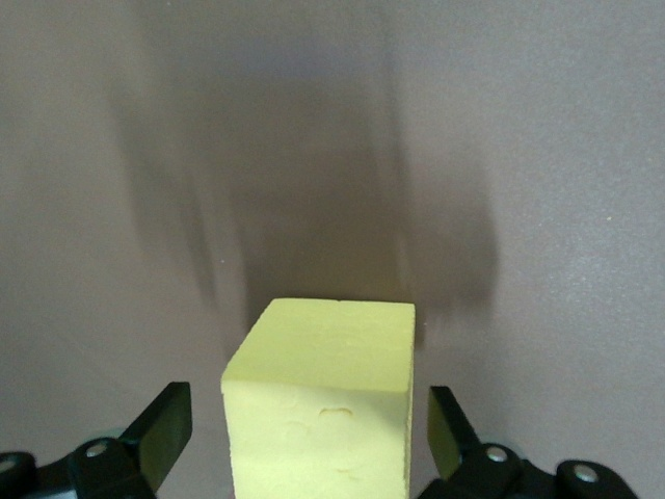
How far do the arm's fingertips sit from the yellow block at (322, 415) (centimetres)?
About 4 centimetres.

